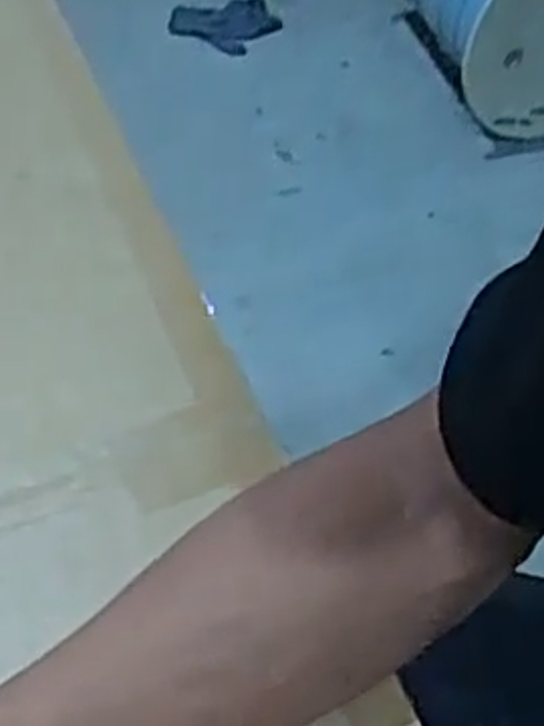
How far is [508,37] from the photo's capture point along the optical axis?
155.8cm

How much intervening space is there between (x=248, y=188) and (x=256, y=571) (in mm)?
1291

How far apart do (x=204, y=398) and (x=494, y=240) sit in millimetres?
1086

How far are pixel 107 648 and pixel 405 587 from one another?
110 millimetres

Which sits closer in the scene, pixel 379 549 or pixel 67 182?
pixel 379 549

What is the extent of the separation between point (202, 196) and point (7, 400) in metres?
1.136

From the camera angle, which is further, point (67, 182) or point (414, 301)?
point (414, 301)

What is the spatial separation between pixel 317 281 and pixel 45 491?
1075 millimetres

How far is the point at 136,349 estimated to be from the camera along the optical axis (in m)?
0.562

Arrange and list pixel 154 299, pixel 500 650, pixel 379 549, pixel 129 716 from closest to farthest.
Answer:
pixel 129 716 → pixel 379 549 → pixel 500 650 → pixel 154 299

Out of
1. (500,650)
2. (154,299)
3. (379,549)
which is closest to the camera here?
(379,549)

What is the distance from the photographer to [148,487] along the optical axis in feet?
1.676

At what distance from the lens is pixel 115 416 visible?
53.1 cm

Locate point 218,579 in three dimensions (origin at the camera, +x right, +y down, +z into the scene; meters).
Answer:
(-0.019, 0.076, 0.402)

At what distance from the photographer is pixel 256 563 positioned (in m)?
0.405

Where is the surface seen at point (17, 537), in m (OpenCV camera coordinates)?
(-0.111, 0.076, 0.497)

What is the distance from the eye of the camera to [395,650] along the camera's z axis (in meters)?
0.426

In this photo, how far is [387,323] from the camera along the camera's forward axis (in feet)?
4.908

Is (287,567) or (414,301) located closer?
(287,567)

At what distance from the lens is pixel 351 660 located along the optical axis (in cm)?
41.5

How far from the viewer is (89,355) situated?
1.817 feet

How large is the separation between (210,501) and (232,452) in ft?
0.085

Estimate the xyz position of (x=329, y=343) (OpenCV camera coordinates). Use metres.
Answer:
(0.070, -0.021, 1.486)
